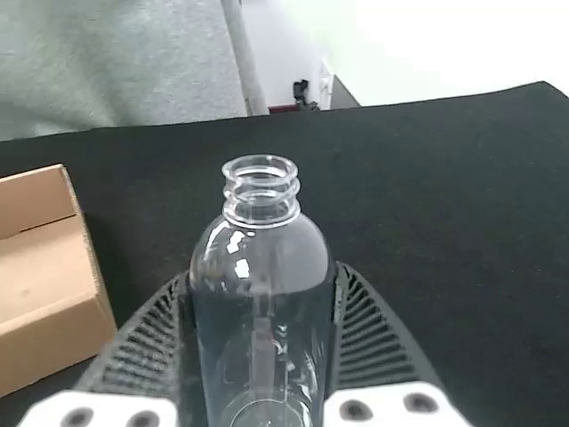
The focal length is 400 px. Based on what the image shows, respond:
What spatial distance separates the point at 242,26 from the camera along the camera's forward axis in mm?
489

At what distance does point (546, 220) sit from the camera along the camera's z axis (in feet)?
1.02

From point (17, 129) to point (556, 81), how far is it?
0.61 meters

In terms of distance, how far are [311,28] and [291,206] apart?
1.26 m

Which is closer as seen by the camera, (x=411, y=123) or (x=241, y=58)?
(x=411, y=123)

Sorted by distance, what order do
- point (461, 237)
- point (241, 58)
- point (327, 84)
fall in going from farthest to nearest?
point (327, 84), point (241, 58), point (461, 237)

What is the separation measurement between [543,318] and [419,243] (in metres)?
0.09

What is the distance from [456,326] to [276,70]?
1228 mm

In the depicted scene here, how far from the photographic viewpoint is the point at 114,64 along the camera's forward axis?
435 mm

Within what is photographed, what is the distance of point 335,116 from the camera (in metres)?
0.44

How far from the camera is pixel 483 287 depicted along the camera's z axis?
270 mm

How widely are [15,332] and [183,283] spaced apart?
0.503ft

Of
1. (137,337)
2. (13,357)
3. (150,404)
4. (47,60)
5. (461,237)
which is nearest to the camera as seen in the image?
(150,404)

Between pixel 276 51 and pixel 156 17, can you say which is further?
pixel 276 51

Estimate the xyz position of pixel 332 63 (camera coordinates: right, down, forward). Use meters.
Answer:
(0.147, -0.400, 1.116)

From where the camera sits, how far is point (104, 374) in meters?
0.09

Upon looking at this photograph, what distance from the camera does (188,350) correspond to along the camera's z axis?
0.342ft

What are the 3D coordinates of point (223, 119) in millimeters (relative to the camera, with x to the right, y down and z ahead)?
(-63, -100, 453)

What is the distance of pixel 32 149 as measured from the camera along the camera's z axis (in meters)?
0.43

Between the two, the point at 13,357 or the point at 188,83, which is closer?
the point at 13,357

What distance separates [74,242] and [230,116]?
9.28 inches

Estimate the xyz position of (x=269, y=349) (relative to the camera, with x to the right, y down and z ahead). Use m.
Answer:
(-0.003, 0.038, 0.111)

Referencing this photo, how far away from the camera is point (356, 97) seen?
99.7 centimetres
